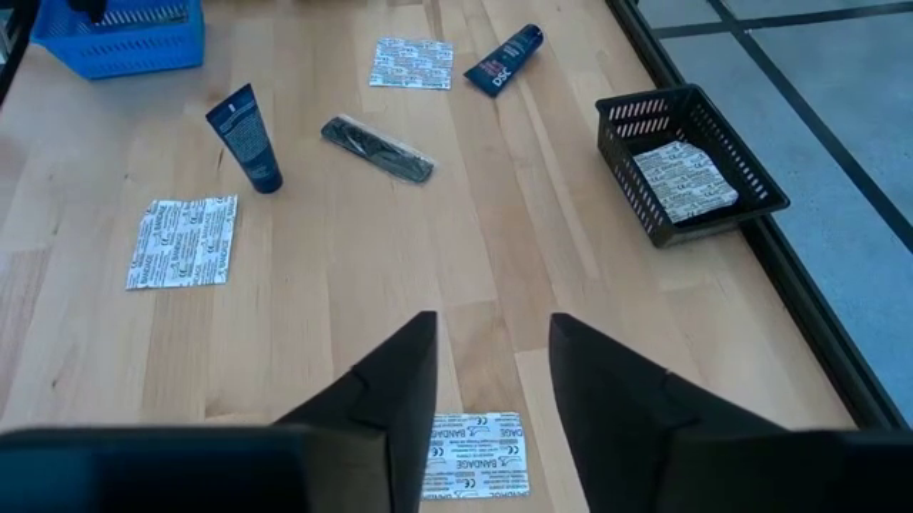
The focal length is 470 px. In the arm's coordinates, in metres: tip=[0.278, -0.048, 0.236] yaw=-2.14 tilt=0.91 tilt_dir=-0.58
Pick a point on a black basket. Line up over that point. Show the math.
Black basket: pixel (654, 118)
Going straight down, the gripper lands at: (464, 468)
Gap right in the picture ≈ 0.196 m
Gap up in the picture ≈ 0.321 m
Picture right, in the arm's axes = (cos(yaw), sin(yaw)) = (cos(-2.14), sin(-2.14)) = (-0.539, -0.842)
Picture up, in the arm's axes = (-sin(yaw), cos(yaw)) = (0.842, -0.539)
Move = gap right × picture right + gap up × picture up = 0.196 × (-0.539, -0.842) + 0.321 × (0.842, -0.539) = (0.165, -0.338) m
New position = tip + move = (0.278, -0.048) + (0.165, -0.338) = (0.443, -0.386) m
Distance to move = √(0.165² + (-0.338)²) = 0.376 m
Lined up to begin with (within 0.02 m)? 0.376 ≥ 0.02, so no
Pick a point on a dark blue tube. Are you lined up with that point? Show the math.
Dark blue tube: pixel (236, 120)
Going straight down, the gripper lands at: (464, 468)
Gap right in the picture ≈ -0.183 m
Gap up in the picture ≈ 0.244 m
Picture right, in the arm's axes = (cos(yaw), sin(yaw)) = (cos(-2.14), sin(-2.14)) = (-0.539, -0.842)
Picture up, in the arm's axes = (-sin(yaw), cos(yaw)) = (0.842, -0.539)
Move = gap right × picture right + gap up × picture up = -0.183 × (-0.539, -0.842) + 0.244 × (0.842, -0.539) = (0.304, 0.023) m
New position = tip + move = (0.278, -0.048) + (0.304, 0.023) = (0.582, -0.025) m
Distance to move = √(0.304² + 0.023²) = 0.305 m
Lined up (within 0.02 m)? 0.305 ≥ 0.02, so no
